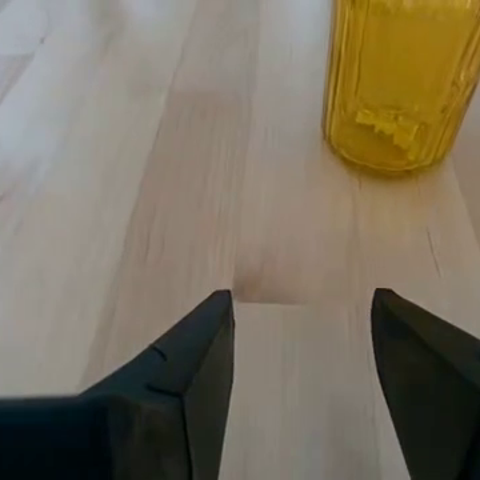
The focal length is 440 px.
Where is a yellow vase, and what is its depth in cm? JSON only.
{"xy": [411, 46], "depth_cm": 14.9}
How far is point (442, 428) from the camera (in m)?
0.072
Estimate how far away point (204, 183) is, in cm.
19.4
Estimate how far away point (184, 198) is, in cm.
18.9
